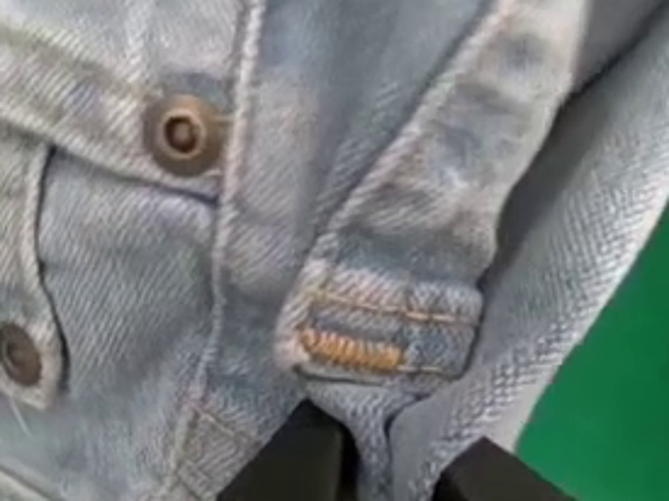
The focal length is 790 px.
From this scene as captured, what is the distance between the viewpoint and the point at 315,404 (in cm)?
9.9

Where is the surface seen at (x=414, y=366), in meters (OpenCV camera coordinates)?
(0.010, 0.014, 0.099)

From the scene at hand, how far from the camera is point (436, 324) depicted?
9.9 centimetres

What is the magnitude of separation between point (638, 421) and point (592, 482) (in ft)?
0.131

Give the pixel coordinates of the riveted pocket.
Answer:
(10, 353)

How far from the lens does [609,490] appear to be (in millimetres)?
390

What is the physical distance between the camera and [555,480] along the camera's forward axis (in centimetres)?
37.2

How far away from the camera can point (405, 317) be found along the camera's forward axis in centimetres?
9.9

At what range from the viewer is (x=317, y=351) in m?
0.097

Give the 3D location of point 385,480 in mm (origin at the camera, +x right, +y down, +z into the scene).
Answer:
(6, 27, 91)

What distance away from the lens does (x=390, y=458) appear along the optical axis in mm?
92

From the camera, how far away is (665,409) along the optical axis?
405mm
